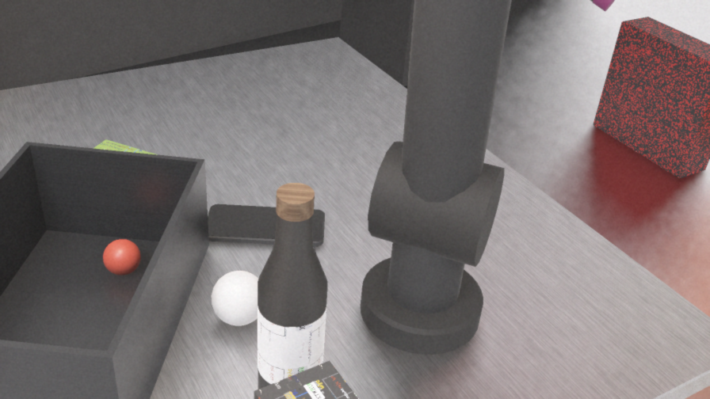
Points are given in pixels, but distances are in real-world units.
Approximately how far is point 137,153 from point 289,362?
0.319m

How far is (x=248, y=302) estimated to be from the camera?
762 millimetres

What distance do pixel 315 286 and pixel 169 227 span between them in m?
0.183

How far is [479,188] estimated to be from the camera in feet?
2.269

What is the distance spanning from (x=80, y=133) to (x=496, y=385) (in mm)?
698

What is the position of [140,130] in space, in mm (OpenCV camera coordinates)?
(-316, -102, 1114)

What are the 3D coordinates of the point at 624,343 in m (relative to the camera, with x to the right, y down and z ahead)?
(0.289, 0.155, 0.811)

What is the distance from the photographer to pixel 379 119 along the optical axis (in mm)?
1194

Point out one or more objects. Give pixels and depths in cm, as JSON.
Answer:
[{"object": "ball", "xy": [121, 257], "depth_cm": 81.8}, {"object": "bottle", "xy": [291, 292], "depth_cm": 61.8}, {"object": "phone", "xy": [253, 224], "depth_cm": 92.8}]

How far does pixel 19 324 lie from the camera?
30.28 inches

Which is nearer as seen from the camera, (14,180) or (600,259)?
(14,180)

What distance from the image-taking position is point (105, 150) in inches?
32.85

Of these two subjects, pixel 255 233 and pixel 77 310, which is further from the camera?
pixel 255 233

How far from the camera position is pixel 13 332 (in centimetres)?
76.0

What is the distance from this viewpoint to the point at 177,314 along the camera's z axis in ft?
2.564

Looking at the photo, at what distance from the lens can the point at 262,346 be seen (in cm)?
66.2

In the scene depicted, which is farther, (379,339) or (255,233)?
(255,233)

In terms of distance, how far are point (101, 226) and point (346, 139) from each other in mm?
395
